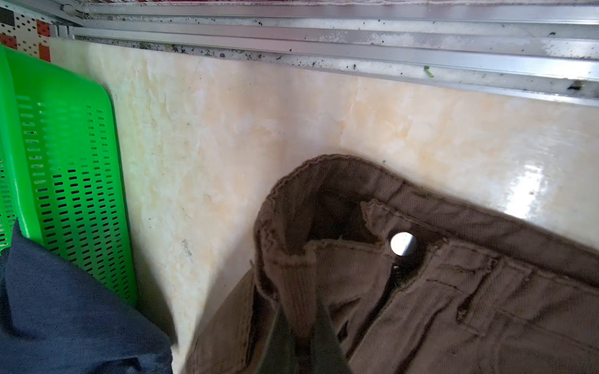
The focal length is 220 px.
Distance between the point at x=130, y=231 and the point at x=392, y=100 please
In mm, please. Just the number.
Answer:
364
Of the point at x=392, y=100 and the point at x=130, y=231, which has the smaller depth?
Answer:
point at x=392, y=100
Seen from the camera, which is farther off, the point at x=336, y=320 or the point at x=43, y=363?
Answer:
point at x=43, y=363
